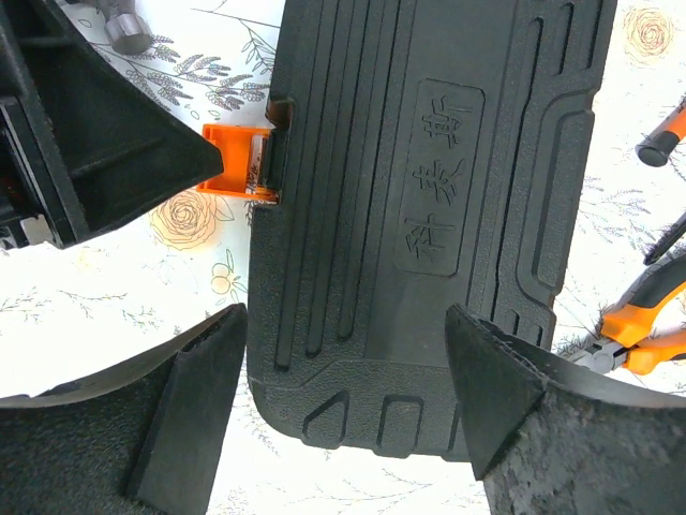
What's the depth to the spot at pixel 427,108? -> About 17.0cm.
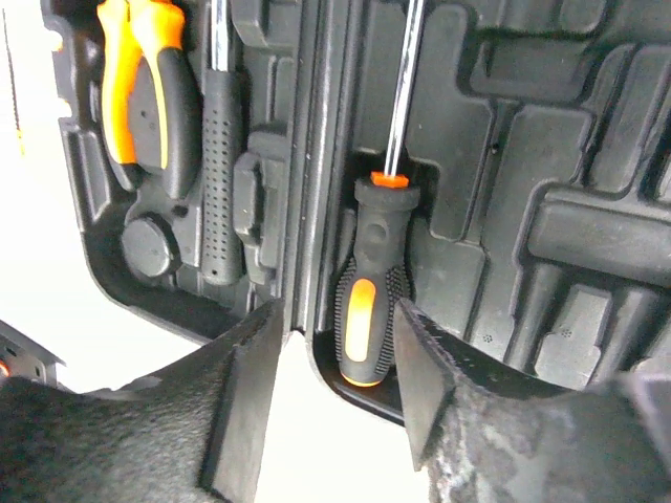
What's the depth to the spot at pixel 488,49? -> About 14.3cm.
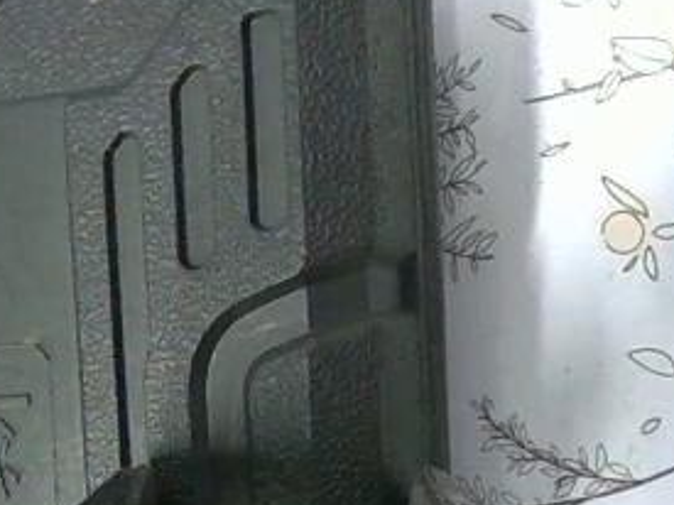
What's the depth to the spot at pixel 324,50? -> About 14.0cm.
